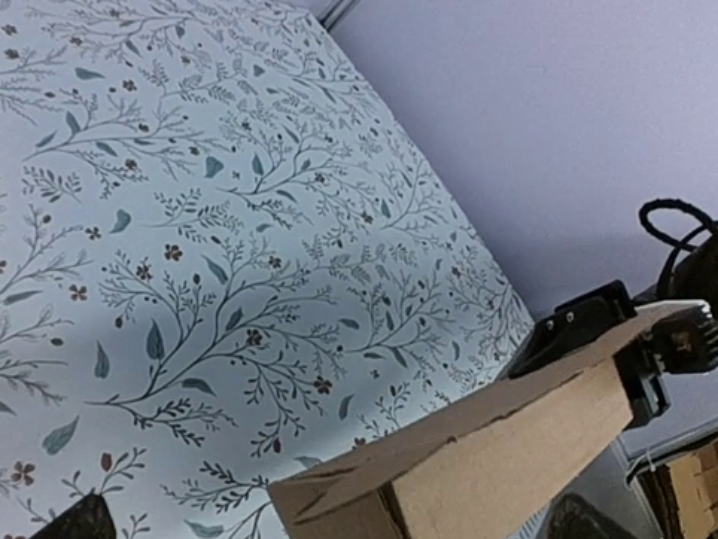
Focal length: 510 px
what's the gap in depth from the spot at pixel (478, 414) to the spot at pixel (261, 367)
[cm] 17.6cm
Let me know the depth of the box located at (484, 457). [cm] 18.3cm
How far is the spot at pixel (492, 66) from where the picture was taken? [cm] 79.3cm
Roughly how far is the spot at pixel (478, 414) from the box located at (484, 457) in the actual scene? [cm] 3.7cm
